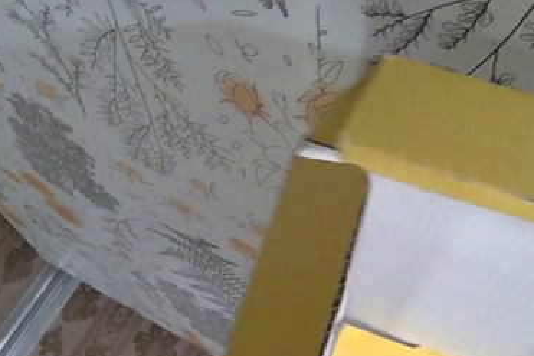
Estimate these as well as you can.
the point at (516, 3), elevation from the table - 0 mm
